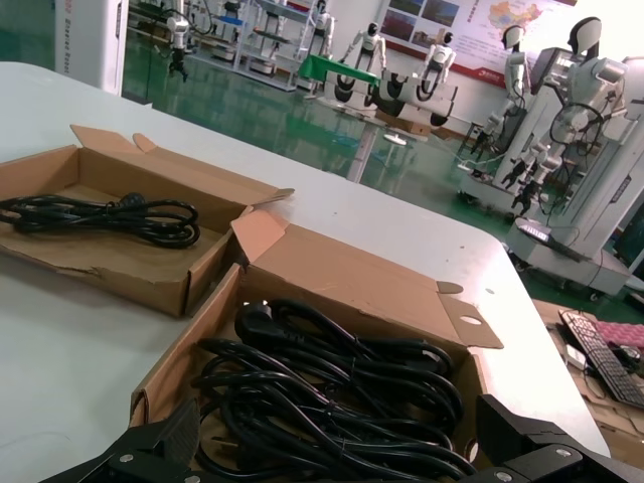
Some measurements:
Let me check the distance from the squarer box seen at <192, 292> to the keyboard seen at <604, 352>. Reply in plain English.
135.4 cm
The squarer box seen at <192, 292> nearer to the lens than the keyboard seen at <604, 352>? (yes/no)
Yes.
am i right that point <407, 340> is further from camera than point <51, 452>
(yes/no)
Yes.
